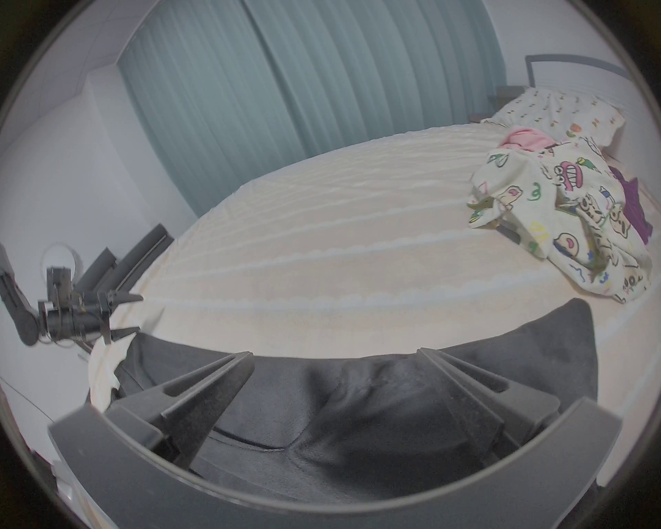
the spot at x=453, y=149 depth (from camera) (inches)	15.2
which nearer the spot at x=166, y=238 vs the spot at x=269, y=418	spot at x=269, y=418
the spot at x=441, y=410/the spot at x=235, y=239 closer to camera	spot at x=441, y=410
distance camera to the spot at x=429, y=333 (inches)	4.7
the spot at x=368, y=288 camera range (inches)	6.7
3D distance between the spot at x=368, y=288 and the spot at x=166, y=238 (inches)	93.4
